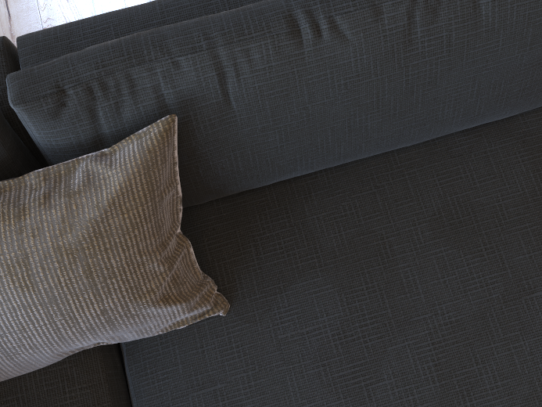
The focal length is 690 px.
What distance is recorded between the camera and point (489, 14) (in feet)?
3.40

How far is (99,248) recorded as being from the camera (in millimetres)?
1016

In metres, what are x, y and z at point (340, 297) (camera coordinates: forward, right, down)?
(1.20, 0.12, 0.16)

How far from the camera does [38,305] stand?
1.03 meters

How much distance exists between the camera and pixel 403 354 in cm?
117

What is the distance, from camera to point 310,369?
46.0 inches

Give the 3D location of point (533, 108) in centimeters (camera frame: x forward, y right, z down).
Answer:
(127, 48, -17)

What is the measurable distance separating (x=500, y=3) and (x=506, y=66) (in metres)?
0.12

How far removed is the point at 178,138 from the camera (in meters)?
1.07

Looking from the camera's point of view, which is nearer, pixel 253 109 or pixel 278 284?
pixel 253 109

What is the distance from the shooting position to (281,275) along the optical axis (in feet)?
4.00

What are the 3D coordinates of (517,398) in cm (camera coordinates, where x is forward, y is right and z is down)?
(114, 41, 32)

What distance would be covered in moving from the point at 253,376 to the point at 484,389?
1.26 feet

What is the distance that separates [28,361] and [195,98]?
51cm

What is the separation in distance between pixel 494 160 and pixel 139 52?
2.19ft

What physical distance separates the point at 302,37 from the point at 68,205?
417 millimetres

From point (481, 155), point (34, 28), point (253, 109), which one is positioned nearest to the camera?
point (253, 109)

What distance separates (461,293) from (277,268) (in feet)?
1.05

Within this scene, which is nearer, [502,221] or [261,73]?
[261,73]

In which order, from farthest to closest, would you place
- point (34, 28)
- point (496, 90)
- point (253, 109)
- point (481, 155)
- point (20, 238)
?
point (34, 28) > point (481, 155) > point (496, 90) > point (253, 109) > point (20, 238)

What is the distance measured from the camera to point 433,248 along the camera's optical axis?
47.9 inches

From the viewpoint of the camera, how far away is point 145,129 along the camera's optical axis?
39.7 inches
